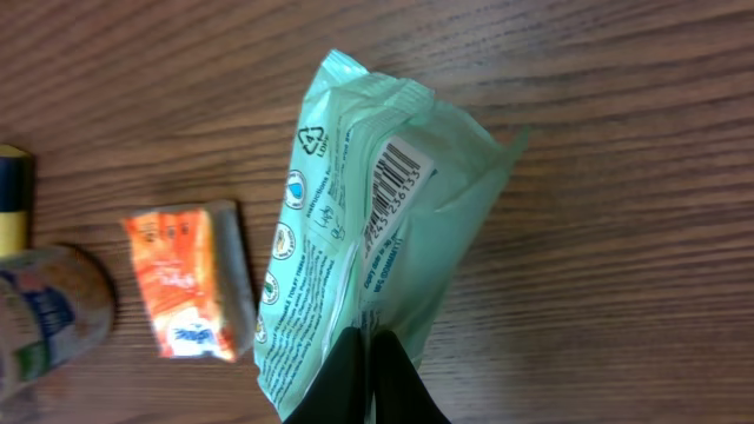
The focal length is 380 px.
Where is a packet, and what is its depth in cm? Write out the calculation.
Pixel: (186, 247)
Endpoints: (178, 206), (205, 354)
Size in pixels = √((205 - 178)² + (354 - 206)²) = 150 px
Physical size ≈ 7.2 cm
Distance = focal length × physical size / size in pixels = 380 × 7.2 / 150 = 18.2 cm
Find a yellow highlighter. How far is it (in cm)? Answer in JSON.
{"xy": [19, 165], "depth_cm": 20.8}
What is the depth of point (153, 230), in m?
0.177
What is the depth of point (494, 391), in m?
0.179
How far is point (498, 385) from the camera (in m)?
0.178
